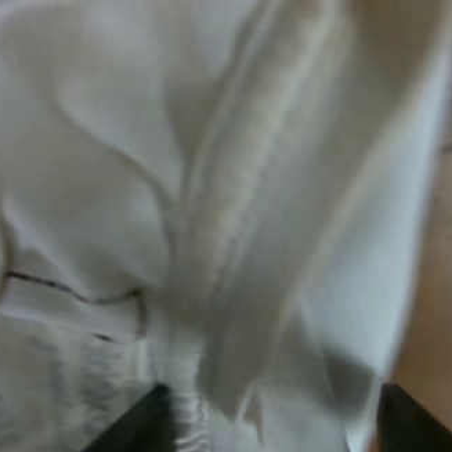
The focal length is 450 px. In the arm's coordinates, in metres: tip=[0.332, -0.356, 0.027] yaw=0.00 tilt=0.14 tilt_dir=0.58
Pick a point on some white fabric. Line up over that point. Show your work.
White fabric: at (133, 165)
Spot straight below the gripper: (267, 348)
Error right in the picture ≈ -0.029 m
Error up in the picture ≈ 0.047 m
Picture right, in the arm's axes = (cos(yaw), sin(yaw)) = (cos(0.00), sin(0.00)) = (1.000, 0.000)
Picture up, in the arm's axes = (-sin(yaw), cos(yaw)) = (0.000, 1.000)
Move = error right × picture right + error up × picture up = -0.029 × (1.000, 0.000) + 0.047 × (0.000, 1.000) = (-0.029, 0.047) m
Goal = tip + move = (0.332, -0.356) + (-0.029, 0.047) = (0.303, -0.309) m
Distance to move = √((-0.029)² + 0.047²) = 0.055 m
Already lined up (within 0.02 m)? 0.055 ≥ 0.02, so no
